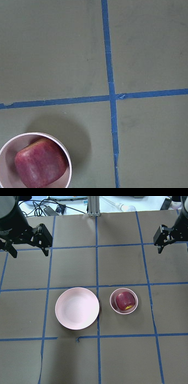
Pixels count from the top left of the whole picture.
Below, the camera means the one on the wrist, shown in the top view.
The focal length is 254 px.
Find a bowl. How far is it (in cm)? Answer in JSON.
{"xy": [4, 178], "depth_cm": 40.6}
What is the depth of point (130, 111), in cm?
44.1
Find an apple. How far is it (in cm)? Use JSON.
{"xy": [42, 164], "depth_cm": 38.5}
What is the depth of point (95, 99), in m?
0.44
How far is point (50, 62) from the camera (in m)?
0.43
